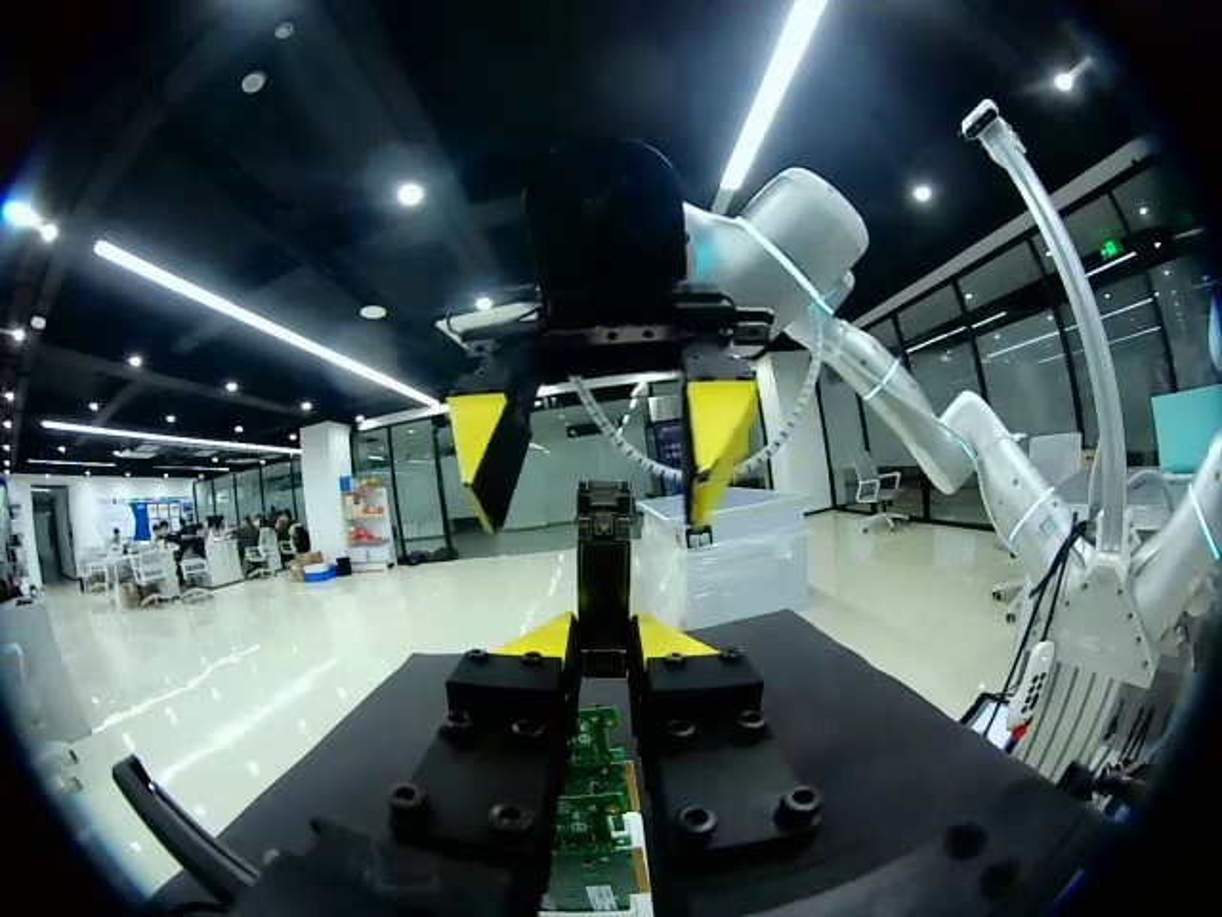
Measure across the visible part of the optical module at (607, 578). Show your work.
Real size ≈ 1.4 cm
Endpoints: (577, 578), (631, 578)
Size in the image = 631 − 577 = 54 px
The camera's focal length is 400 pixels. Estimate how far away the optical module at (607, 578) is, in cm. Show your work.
Distance from the camera = focal length × real size ÷ size in the image = 400 × 1.4 ÷ 54 = 10.4 cm
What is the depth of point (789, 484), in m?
5.235
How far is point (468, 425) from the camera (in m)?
0.134
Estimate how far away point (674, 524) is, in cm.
237.1
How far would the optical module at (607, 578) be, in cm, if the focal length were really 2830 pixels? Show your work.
Distance from the camera = focal length × real size ÷ size in the image = 2830 × 1.4 ÷ 54 = 73.4 cm
